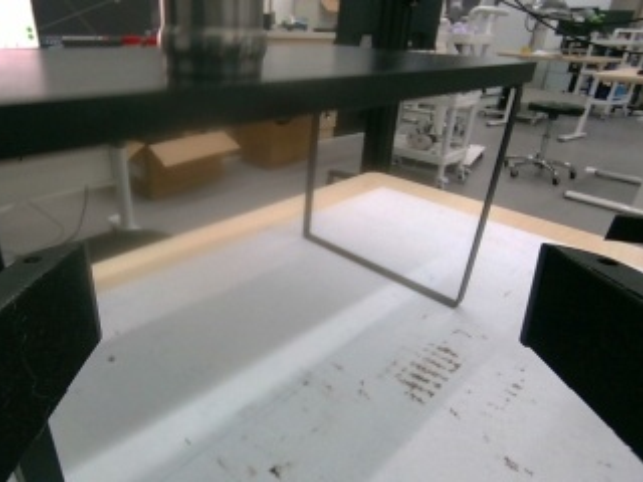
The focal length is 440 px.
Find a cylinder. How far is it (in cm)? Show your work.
Pixel: (216, 33)
Endpoints: (163, 43), (266, 43)
Size in pixels = 266 − 163 = 103 px
True size ≈ 3.9 cm
Depth = focal length × true size ÷ size in pixels = 440 × 3.9 ÷ 103 = 16.7 cm
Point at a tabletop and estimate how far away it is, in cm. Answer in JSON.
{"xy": [143, 85], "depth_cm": 13.7}
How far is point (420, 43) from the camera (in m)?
2.220
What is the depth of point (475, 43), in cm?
240.2
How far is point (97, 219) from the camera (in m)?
2.148
